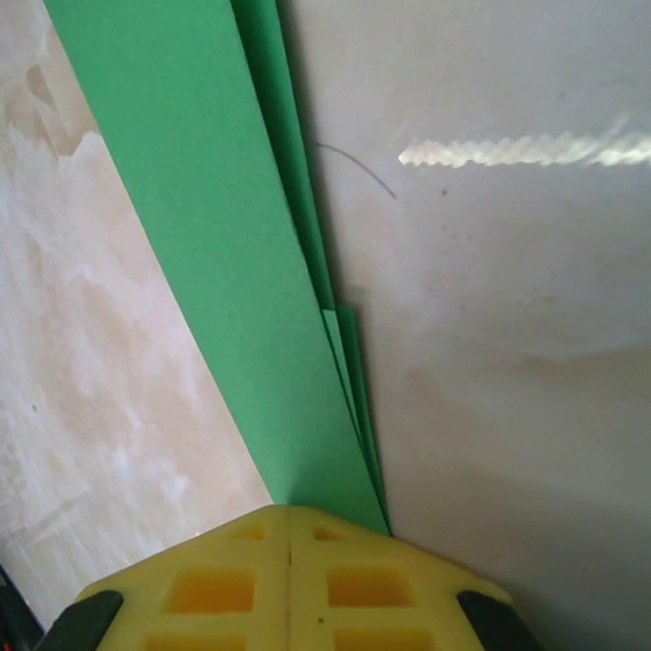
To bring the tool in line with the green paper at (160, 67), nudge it left.
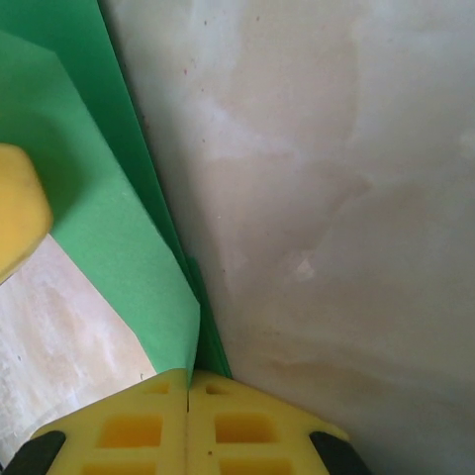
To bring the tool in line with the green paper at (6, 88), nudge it left.
